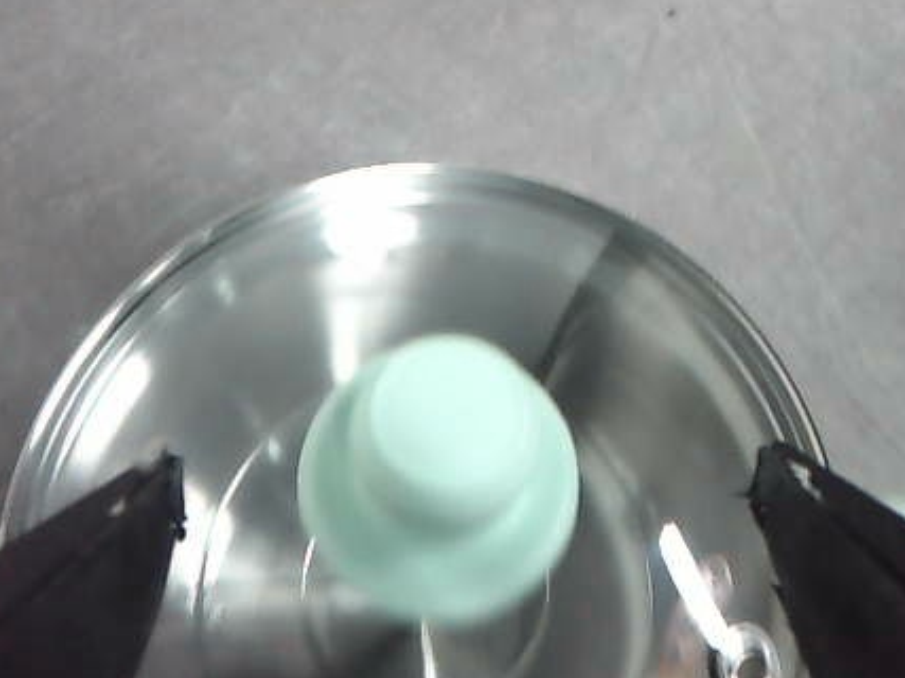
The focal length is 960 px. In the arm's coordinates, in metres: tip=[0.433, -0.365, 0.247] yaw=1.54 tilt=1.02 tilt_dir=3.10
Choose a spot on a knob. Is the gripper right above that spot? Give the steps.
Knob: pixel (437, 467)
Spot straight below the gripper: (472, 592)
Offset right in the image ≈ -0.006 m
Offset up in the image ≈ 0.013 m
Image right, in the arm's axes = (cos(yaw), sin(yaw)) = (cos(1.54), sin(1.54)) = (0.031, 1.000)
Image up, in the arm's axes = (-sin(yaw), cos(yaw)) = (-1.000, 0.031)
Move = offset right × image right + offset up × image up = -0.006 × (0.031, 1.000) + 0.013 × (-1.000, 0.031) = (-0.013, -0.006) m
Target = tip + move = (0.433, -0.365) + (-0.013, -0.006) = (0.420, -0.371) m
Distance to move = √((-0.013)² + (-0.006)²) = 0.014 m
Lined up (within 0.02 m)? 0.014 < 0.02, so yes
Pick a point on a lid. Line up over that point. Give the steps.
Lid: pixel (244, 352)
Spot straight below the gripper: (472, 592)
Offset right in the image ≈ -0.051 m
Offset up in the image ≈ 0.062 m
Image right, in the arm's axes = (cos(yaw), sin(yaw)) = (cos(1.54), sin(1.54)) = (0.031, 1.000)
Image up, in the arm's axes = (-sin(yaw), cos(yaw)) = (-1.000, 0.031)
Move = offset right × image right + offset up × image up = -0.051 × (0.031, 1.000) + 0.062 × (-1.000, 0.031) = (-0.064, -0.049) m
Target = tip + move = (0.433, -0.365) + (-0.064, -0.049) = (0.369, -0.414) m
Distance to move = √((-0.064)² + (-0.049)²) = 0.081 m
Lined up to begin with (within 0.02 m)? 0.081 ≥ 0.02, so no
